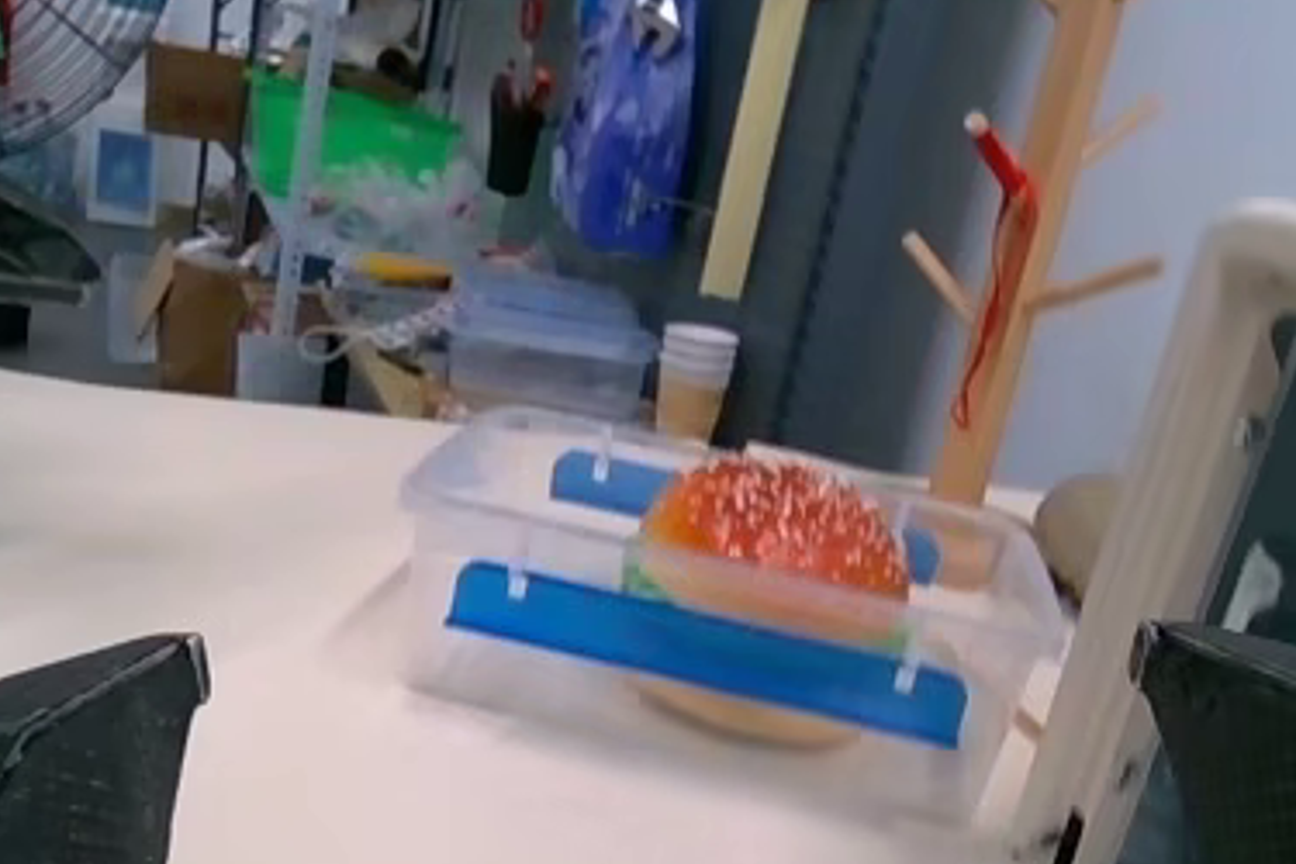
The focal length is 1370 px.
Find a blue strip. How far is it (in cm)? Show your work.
Pixel: (582, 620)
Edge pixels: (457, 589), (961, 713)
Apparent size = √((961 − 457)² + (713 − 589)²) = 519 px
Real size ≈ 15.9 cm
Distance = focal length × real size / apparent size = 1370 × 15.9 / 519 = 42.0 cm
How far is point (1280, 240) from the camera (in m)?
0.261
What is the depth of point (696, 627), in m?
0.418
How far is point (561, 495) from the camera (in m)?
0.530
